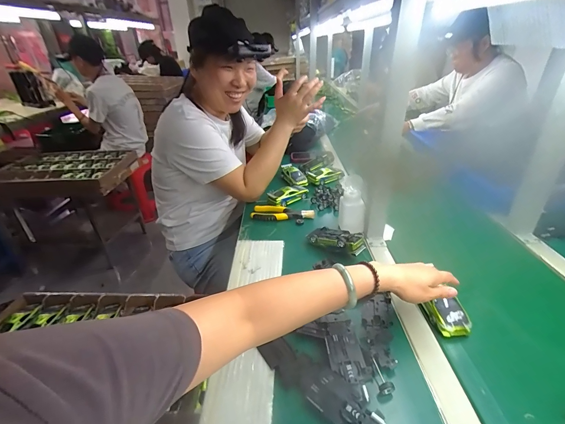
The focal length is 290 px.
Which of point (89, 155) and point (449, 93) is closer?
point (449, 93)

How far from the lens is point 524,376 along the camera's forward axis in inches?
16.34

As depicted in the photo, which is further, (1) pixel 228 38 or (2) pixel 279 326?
(1) pixel 228 38

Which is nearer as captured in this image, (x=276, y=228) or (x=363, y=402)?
(x=363, y=402)

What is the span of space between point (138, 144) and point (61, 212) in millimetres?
762

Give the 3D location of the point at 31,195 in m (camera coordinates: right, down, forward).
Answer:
(-1.313, -0.088, 1.514)

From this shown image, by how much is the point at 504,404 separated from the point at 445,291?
0.148m

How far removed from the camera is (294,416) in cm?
36.3

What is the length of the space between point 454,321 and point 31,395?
20.02 inches

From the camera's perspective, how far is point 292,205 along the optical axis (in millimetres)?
850

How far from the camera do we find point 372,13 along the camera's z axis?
1862 mm

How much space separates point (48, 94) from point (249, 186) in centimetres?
220.8

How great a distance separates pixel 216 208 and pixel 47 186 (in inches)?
44.49

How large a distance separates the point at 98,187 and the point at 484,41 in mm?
1860

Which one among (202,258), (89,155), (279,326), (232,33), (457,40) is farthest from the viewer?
(89,155)

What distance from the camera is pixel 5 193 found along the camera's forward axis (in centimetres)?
148.7

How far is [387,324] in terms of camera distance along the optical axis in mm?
470

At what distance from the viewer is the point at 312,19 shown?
1757 millimetres

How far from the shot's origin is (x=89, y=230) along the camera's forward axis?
186.6 centimetres

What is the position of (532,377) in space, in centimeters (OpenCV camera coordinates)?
(35.2, 23.4, 41.4)

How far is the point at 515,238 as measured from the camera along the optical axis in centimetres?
66.7

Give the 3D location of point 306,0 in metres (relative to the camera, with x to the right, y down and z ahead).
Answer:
(0.137, -1.228, 1.702)

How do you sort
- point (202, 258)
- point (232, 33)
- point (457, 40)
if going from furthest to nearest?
point (457, 40) → point (202, 258) → point (232, 33)
